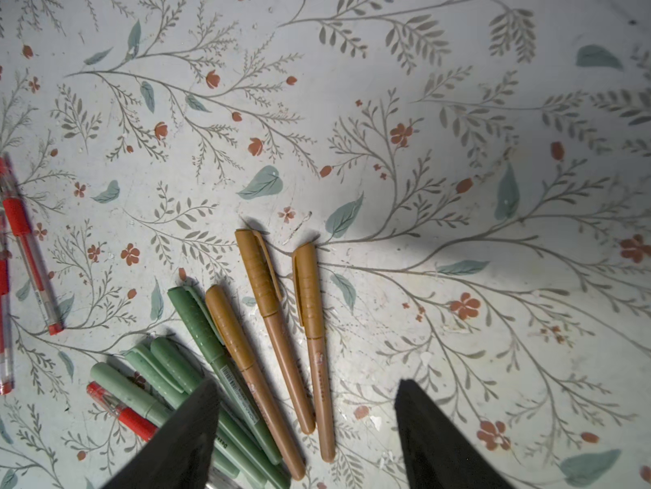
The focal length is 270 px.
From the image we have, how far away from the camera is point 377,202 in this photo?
0.582 feet

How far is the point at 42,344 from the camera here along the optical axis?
0.229 meters

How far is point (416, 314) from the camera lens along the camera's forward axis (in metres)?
0.178

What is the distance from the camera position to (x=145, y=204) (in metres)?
0.205

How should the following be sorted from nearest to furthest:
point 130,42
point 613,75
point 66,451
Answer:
point 613,75, point 130,42, point 66,451

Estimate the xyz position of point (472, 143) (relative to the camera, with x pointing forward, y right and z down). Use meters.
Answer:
(0.167, 0.087, -0.056)

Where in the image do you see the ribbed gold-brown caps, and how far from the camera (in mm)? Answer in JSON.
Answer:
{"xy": [258, 271], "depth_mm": 183}

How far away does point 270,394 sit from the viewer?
0.192 meters

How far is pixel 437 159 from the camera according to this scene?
170mm

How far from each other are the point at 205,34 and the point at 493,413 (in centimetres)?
30.2

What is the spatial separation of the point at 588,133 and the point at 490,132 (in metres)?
0.049

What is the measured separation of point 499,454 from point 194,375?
0.207m

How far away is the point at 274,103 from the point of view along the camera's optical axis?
0.604 feet

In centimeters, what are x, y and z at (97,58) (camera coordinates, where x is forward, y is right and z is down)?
(20.4, -18.0, -13.6)

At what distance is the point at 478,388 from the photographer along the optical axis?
0.572 feet

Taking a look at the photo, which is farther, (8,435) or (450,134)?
(8,435)

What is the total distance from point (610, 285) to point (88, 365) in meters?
0.371

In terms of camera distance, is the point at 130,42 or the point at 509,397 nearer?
the point at 509,397
